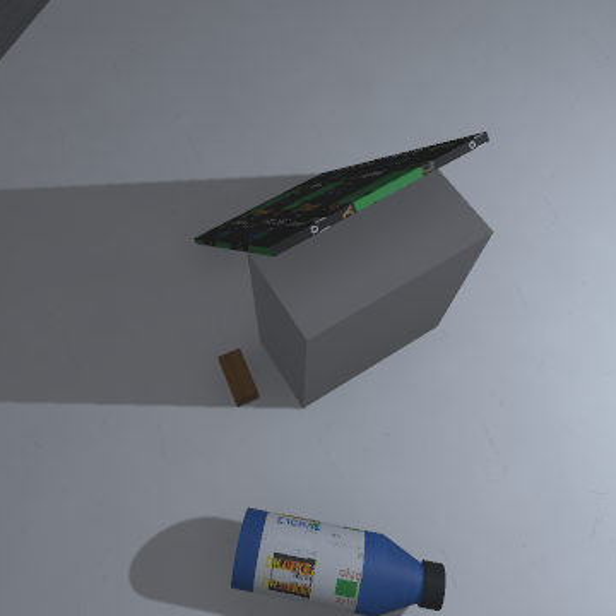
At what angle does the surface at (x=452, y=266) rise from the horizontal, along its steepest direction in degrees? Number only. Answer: 89
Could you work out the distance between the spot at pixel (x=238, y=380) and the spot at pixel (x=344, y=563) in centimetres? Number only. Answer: 15.9
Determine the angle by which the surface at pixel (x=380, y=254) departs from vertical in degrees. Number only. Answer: 90
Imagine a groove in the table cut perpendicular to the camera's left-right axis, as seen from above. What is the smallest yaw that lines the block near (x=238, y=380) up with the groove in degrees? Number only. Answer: 27
